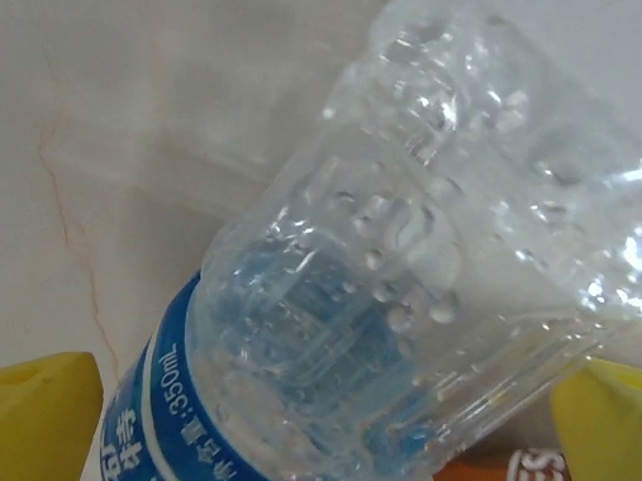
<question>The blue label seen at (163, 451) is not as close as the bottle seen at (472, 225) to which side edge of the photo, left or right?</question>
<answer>Right</answer>
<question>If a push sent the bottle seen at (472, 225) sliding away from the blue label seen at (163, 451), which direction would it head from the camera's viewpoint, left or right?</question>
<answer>Right</answer>
